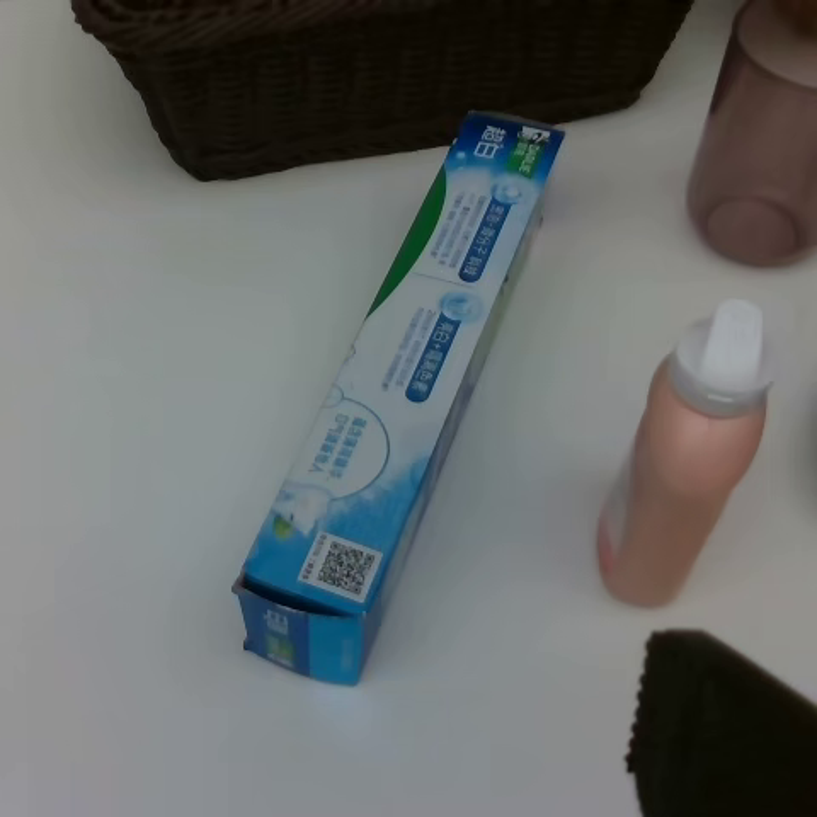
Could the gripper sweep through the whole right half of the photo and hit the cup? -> yes
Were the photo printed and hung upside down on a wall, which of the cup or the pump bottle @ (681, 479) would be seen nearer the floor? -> the cup
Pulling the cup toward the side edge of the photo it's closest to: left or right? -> right
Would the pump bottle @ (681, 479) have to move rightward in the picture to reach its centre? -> no
